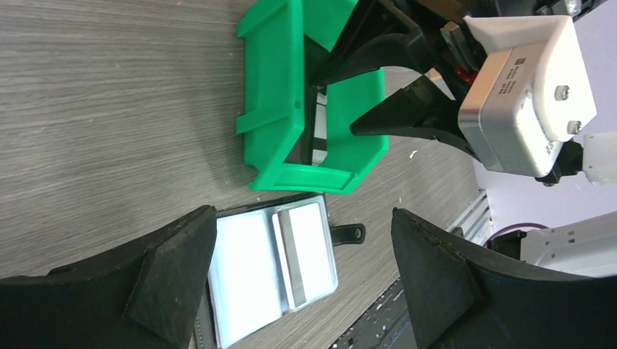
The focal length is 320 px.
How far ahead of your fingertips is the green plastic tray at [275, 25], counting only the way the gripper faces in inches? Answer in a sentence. In the gripper's forward direction, the gap from the tips to the green plastic tray measures 6.7 inches.
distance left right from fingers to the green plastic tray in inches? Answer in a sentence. The arm's lateral step to align the jaws with the green plastic tray is 0.9 inches to the left.
